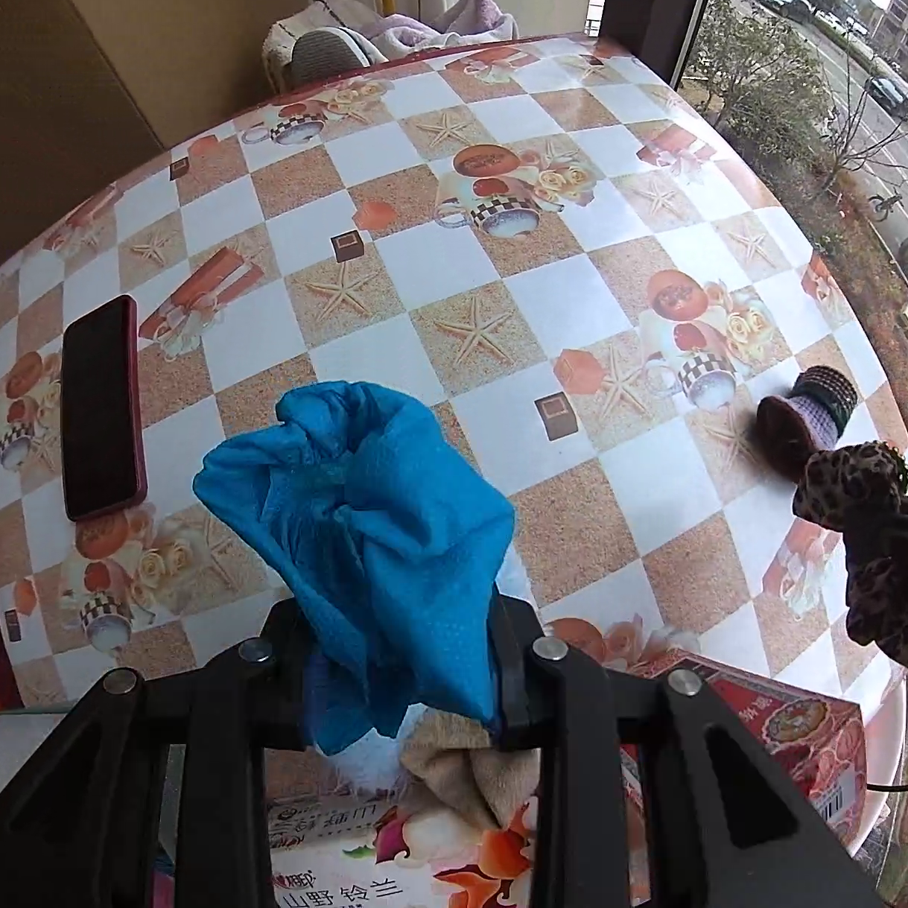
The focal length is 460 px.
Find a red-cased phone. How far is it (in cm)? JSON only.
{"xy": [102, 405], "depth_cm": 27.1}
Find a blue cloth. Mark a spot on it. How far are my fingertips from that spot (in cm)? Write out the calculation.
Where the fingertips would meet: at (399, 567), depth ≈ 13.1 cm
Blue cloth: at (367, 505), depth ≈ 8.4 cm
Ahead = object depth − fingertip depth = 8.4 − 13.1 = -4.7 cm
Right of the fingertips ≈ -0.6 cm
Down from the fingertips ≈ -2.4 cm
Straight-line distance = √(ahead² + right² + down²) = √((-4.7)² + (-0.6)² + (-2.4)²) = 5.3 cm
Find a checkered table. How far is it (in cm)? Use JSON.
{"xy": [559, 310], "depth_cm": 26.7}
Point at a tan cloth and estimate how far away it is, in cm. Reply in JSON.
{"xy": [470, 775], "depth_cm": 14.9}
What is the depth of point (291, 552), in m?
0.084
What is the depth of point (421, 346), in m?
0.269
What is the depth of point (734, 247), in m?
0.268
